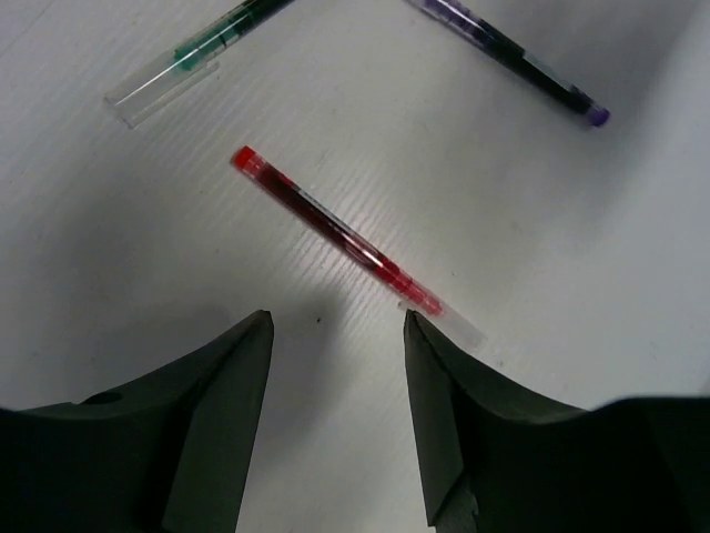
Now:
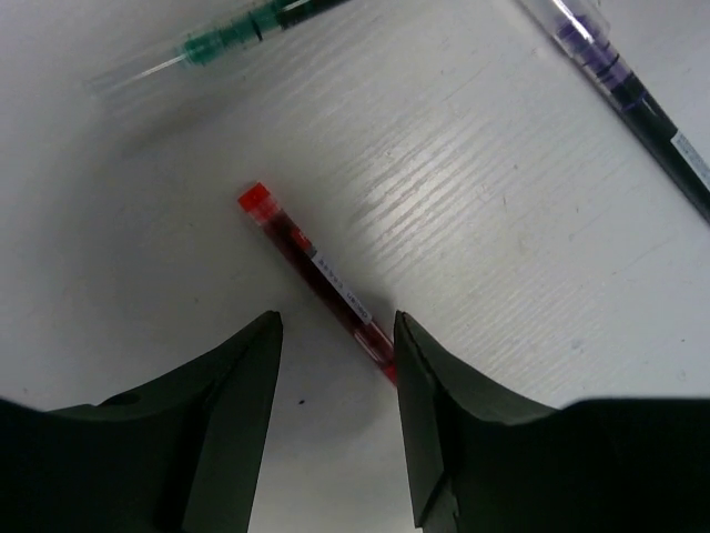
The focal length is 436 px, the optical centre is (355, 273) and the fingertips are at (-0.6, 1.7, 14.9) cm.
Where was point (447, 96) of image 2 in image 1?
[363, 64]
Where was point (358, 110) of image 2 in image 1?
[304, 85]
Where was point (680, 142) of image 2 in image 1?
[529, 58]
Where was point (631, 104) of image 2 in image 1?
[488, 40]
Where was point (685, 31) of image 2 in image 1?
out of view
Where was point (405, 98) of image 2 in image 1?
[334, 71]
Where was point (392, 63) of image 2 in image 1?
[319, 48]
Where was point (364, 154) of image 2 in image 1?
[316, 115]
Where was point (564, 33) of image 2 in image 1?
[429, 4]
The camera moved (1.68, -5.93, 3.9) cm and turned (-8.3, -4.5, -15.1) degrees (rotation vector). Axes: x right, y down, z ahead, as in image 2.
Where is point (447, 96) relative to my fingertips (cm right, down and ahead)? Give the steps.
Match in image 1: (363, 64)
Lens distortion: small
Without the rotation = (363, 64) rotated by (8.3, 4.5, 15.1) degrees = (468, -7)
Parallax in y = -7 - 96 = -103 px
Pixels from centre = -7 - 273 = -280 px
Depth = (focal length * move down - pixels from centre * move ahead) / parallax = (436 * (-5.93) - (-280) * 3.9) / (-103) = (-2585.48 - (-1092)) / (-103) = -1493.48 / (-103) = 14.5 cm
Right of the camera = (x - centre x) * depth / focal length = (447 - 355) * 14.5 / 436 = 3.1 cm
Down from the camera = (y - centre y) * depth / focal length = (96 - 273) * 14.5 / 436 = -5.9 cm
Offset = (right, down, depth) - fingertips = (3.1, -5.9, 14.5) - (-0.6, 1.7, 14.9) = (3.7, -7.6, -0.4) cm
Would closing now pinch that exact spot? no
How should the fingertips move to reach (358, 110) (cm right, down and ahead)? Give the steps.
Match in image 1: (304, 85)
Lens distortion: small
Without the rotation = (304, 85) rotated by (8.3, 4.5, 15.1) degrees = (399, 3)
Parallax in y = 3 - 110 = -107 px
Pixels from centre = 3 - 273 = -270 px
Depth = (focal length * move down - pixels from centre * move ahead) / parallax = (436 * (-5.93) - (-270) * 3.9) / (-107) = (-2585.48 - (-1053)) / (-107) = -1532.48 / (-107) = 14.3 cm
Right of the camera = (x - centre x) * depth / focal length = (358 - 355) * 14.3 / 436 = 0.1 cm
Down from the camera = (y - centre y) * depth / focal length = (110 - 273) * 14.3 / 436 = -5.3 cm
Offset = (right, down, depth) - fingertips = (0.1, -5.3, 14.3) - (-0.6, 1.7, 14.9) = (0.7, -7.0, -0.6) cm
Would closing now pinch that exact spot? no
